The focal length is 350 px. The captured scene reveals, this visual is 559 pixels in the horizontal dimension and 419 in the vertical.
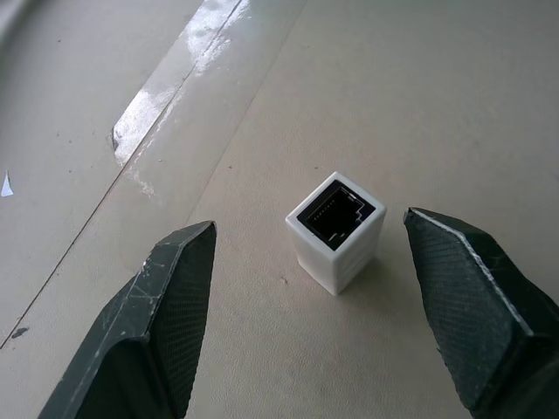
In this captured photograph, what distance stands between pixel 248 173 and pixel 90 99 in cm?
10.7

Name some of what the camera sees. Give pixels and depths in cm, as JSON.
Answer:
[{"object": "white coupler", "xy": [336, 230], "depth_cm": 9.9}]

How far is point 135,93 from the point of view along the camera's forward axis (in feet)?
0.605

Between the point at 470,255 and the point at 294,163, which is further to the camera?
the point at 294,163

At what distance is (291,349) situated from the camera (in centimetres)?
11.5

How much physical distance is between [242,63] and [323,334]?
141mm

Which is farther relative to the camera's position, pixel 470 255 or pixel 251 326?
pixel 251 326

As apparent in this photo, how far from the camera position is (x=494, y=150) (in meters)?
0.130

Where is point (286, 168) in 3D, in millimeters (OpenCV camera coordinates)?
(2, -18, 148)

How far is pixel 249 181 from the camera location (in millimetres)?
149

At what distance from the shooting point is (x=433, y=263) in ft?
0.285

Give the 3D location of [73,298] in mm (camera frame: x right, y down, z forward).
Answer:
(-83, 36, 137)

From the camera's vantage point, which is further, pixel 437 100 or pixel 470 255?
pixel 437 100

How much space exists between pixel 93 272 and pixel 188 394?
0.291 ft

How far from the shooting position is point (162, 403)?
65 millimetres

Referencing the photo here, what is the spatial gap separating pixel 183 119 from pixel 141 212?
0.172ft

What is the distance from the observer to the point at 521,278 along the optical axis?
64mm

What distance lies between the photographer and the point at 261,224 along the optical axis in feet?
0.453
